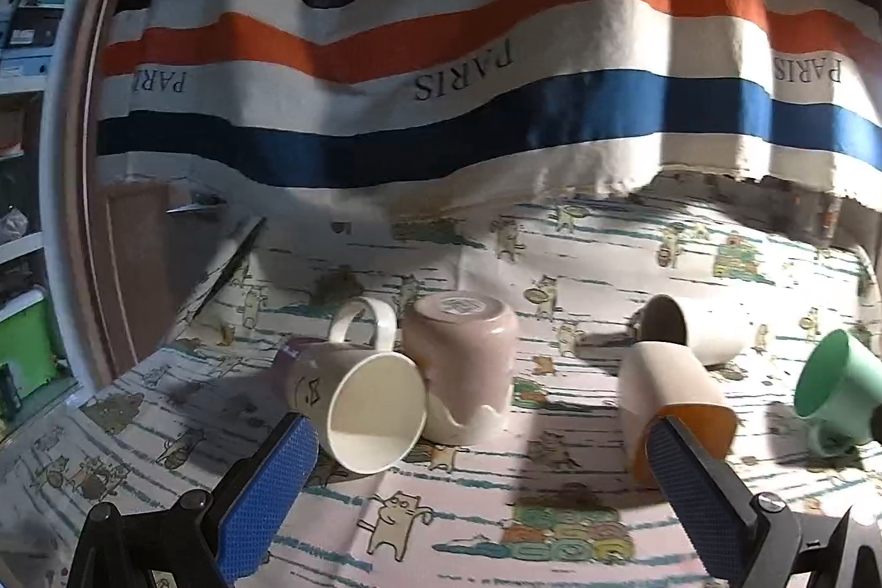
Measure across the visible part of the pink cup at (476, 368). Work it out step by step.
Real size ~ 6.4 cm
Edges: (419, 368), (513, 368)
Size in the image = 513 - 419 = 94 px
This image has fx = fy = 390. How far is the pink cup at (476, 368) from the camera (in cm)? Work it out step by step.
Distance = focal length * real size / size in the image = 390 * 6.4 / 94 = 26.6 cm
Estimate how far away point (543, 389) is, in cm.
34.0
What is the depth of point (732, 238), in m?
0.407
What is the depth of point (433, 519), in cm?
19.9
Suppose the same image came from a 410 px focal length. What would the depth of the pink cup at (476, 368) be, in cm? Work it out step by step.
Distance = focal length * real size / size in the image = 410 * 6.4 / 94 = 27.9 cm
